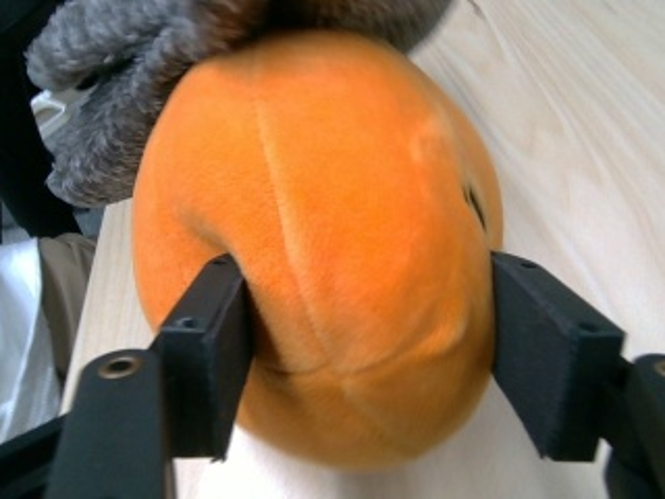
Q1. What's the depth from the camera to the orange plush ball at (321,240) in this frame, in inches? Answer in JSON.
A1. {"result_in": 3.1}

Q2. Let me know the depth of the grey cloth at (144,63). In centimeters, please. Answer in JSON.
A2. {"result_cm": 13.5}

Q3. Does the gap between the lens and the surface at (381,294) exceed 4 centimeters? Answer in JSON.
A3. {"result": true}

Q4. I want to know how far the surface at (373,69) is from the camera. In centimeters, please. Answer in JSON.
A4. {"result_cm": 9.4}

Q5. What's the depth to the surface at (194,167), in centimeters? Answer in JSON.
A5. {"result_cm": 8.8}

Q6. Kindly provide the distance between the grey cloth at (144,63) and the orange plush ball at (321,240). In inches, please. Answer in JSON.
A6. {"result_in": 3.8}

